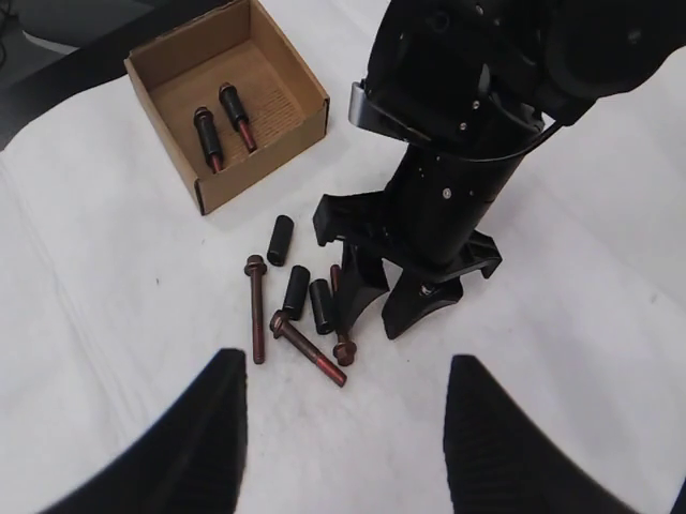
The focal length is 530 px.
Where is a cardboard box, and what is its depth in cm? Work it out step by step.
Location: (312, 114)
Endpoints: (160, 138), (302, 58)
Span in the image = √((302 − 160)² + (138 − 58)²) = 163 px
Actual span ≈ 14.4 cm
Depth = focal length × actual span / span in the image = 530 × 14.4 / 163 = 46.8 cm
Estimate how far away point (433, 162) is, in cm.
26.2
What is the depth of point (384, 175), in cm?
46.3
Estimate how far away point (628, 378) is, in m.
0.37
